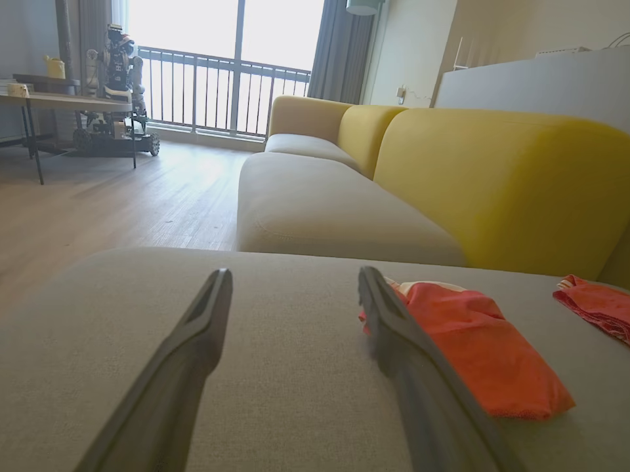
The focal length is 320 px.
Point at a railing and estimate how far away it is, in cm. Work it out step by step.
Position in the image: (210, 92)
Edges: (215, 129), (225, 57)
Apparent span = √((225 − 215)² + (129 − 57)²) = 73 px
Physical span ≈ 81.8 cm
Distance from the camera = focal length × physical span ÷ apparent span = 320 × 81.8 ÷ 73 = 358.6 cm
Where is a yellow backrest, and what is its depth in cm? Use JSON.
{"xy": [525, 181], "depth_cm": 72.6}
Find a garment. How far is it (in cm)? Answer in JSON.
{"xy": [627, 316], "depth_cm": 41.3}
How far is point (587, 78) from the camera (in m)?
0.891
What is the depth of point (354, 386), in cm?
29.0
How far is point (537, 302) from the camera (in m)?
0.477
